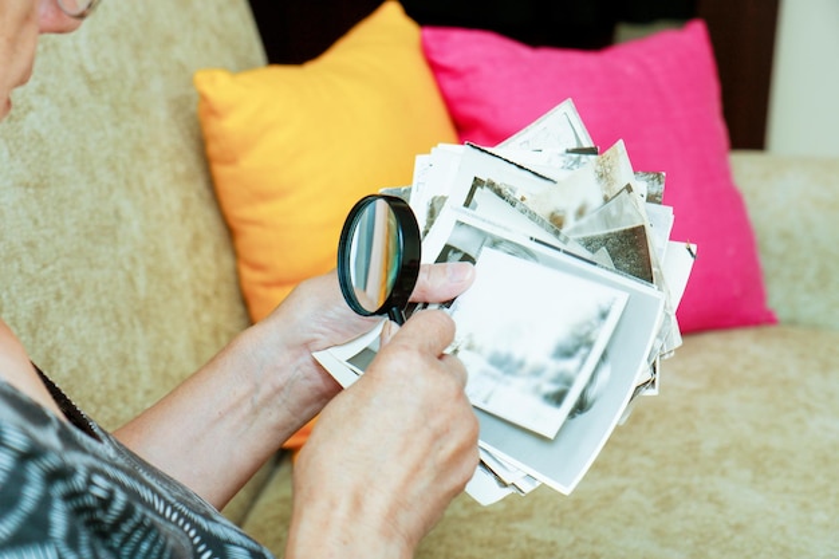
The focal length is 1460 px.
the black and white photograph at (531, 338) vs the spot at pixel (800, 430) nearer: black and white photograph at (531, 338)
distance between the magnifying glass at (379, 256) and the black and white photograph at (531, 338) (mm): 101
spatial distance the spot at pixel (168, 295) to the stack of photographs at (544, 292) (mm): 389
